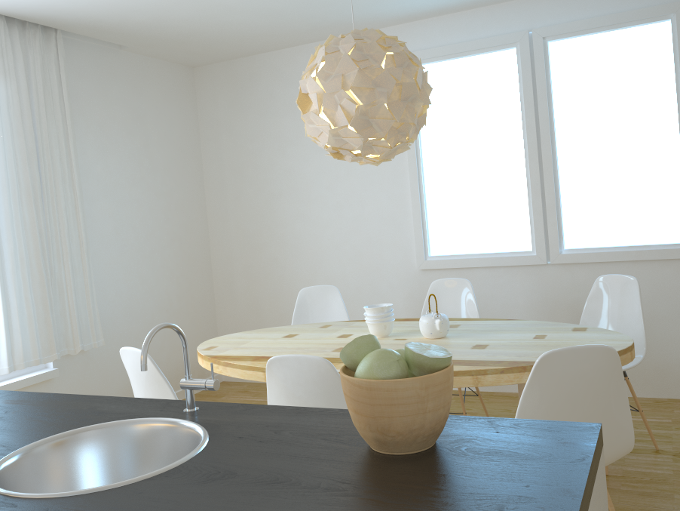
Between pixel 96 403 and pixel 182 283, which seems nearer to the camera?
pixel 96 403

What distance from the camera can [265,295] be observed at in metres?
5.56

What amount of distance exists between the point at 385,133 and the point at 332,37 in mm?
575

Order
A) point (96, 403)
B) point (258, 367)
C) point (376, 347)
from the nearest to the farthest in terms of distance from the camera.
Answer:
1. point (376, 347)
2. point (96, 403)
3. point (258, 367)

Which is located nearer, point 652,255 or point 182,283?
point 652,255

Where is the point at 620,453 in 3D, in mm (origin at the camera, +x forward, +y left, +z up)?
(2206, -922, -647)

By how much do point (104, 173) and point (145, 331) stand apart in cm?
121

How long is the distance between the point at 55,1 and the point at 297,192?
7.33 feet

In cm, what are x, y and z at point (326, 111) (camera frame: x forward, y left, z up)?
(295, 6, 64)

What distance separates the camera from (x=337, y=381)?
227cm

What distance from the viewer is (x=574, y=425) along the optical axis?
1230 mm

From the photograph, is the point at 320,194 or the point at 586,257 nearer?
the point at 586,257

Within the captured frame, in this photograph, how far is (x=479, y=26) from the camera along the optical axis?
4.57m

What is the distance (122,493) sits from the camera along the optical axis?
1113 mm

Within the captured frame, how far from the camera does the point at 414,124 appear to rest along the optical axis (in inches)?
120

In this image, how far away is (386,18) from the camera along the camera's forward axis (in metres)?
4.64

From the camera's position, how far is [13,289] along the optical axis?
393 cm

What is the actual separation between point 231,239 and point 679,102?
3.52 meters

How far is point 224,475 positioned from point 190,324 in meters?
4.47

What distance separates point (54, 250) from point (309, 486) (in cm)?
364

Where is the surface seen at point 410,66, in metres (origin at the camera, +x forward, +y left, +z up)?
(2.95, -0.32, 0.84)

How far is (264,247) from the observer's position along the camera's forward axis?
217 inches

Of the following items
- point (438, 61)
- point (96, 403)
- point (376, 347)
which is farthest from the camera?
point (438, 61)
